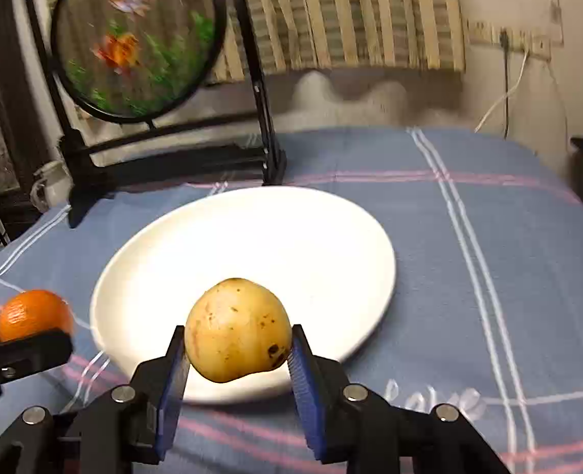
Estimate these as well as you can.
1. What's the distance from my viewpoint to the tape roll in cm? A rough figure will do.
Not in the image.
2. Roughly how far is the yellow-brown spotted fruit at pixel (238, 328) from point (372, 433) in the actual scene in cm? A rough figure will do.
Roughly 5 centimetres.
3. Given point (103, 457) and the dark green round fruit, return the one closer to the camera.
Not found.
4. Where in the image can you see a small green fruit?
No small green fruit in view.
